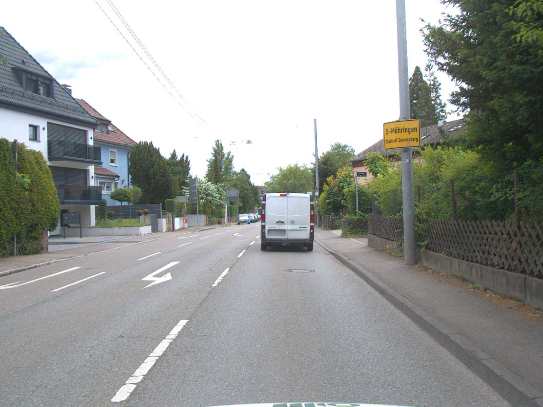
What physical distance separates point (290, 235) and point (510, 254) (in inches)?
389

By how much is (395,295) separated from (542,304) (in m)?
2.39

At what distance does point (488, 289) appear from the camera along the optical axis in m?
8.24

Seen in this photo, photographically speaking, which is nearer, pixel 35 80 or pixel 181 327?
pixel 181 327

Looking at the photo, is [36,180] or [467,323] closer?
[467,323]

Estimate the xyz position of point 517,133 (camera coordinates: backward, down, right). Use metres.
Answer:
(-9.05, -1.11, 4.11)

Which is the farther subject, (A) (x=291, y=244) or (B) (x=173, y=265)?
(A) (x=291, y=244)

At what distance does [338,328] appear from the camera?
685 centimetres

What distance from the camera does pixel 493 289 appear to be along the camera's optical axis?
8.19 metres

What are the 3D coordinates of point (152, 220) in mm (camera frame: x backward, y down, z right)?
(-39073, 1187, -8431)

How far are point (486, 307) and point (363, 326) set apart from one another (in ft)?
5.73

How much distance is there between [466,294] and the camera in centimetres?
819

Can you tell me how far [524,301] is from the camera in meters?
7.18

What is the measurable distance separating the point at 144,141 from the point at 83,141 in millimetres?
10725

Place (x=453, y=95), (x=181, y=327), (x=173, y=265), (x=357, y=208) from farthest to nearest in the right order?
(x=357, y=208), (x=173, y=265), (x=453, y=95), (x=181, y=327)

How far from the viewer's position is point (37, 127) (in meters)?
34.2

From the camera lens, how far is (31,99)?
33.4 m

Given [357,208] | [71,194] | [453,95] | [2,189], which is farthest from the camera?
[71,194]

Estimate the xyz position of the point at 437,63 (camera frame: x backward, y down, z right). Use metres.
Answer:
(-10.95, -2.69, 3.35)

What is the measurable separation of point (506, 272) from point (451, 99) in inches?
147

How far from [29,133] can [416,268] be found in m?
28.3

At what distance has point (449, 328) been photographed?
6245 millimetres

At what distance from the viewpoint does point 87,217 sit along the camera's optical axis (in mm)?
39137
